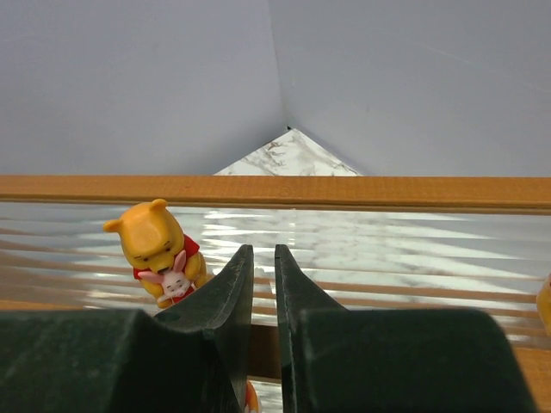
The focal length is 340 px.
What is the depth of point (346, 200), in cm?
17.1
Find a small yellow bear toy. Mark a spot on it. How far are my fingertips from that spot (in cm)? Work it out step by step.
Where the fingertips would meet: pixel (264, 253), depth ~ 14.9 cm
Small yellow bear toy: pixel (167, 261), depth ~ 13.2 cm
Ahead = object depth - fingertip depth = 13.2 - 14.9 = -1.7 cm
Right of the fingertips ~ -3.7 cm
Down from the fingertips ~ 0.1 cm
Straight-line distance = sqrt(ahead**2 + right**2 + down**2) = sqrt((-1.7)**2 + (-3.7)**2 + 0.1**2) = 4.1 cm
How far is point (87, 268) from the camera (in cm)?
18.1
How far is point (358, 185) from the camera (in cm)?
17.6
